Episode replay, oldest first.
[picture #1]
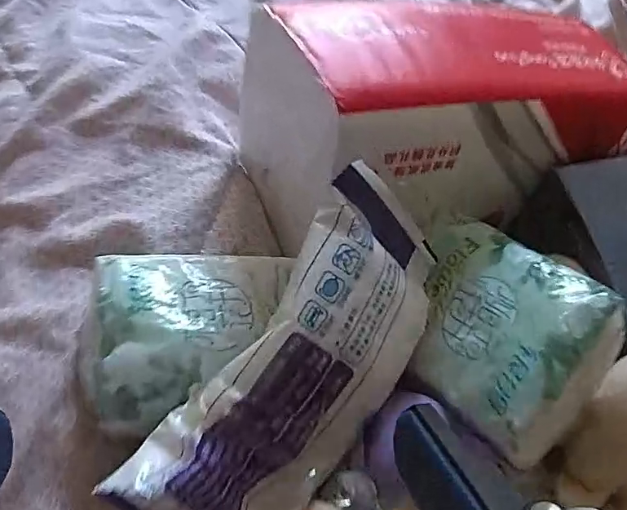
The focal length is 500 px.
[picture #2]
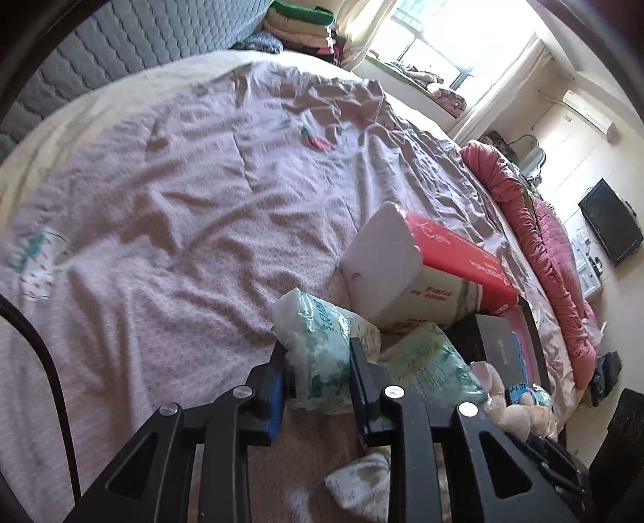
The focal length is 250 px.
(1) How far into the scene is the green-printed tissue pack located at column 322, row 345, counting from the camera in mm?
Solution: Approximately 96mm.
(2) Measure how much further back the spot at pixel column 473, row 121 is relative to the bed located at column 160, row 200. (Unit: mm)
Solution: Depth difference is 1916mm.
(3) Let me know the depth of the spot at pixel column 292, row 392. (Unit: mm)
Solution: Somewhere near 92mm.
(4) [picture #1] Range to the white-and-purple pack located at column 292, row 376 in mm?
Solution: Somewhere near 114mm.
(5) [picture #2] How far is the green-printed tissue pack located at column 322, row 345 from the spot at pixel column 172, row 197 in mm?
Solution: Close to 167mm.
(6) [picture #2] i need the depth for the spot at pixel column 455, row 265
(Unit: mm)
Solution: I'd say 159mm.
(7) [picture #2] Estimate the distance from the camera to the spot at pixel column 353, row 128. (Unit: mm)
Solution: It's 437mm away.
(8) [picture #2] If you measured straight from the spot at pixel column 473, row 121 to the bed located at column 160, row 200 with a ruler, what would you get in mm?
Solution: Approximately 3327mm.
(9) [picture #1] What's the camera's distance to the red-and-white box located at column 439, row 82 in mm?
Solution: 142mm from the camera.
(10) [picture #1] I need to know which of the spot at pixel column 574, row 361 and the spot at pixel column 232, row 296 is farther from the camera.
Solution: The spot at pixel column 232, row 296, I'd say.
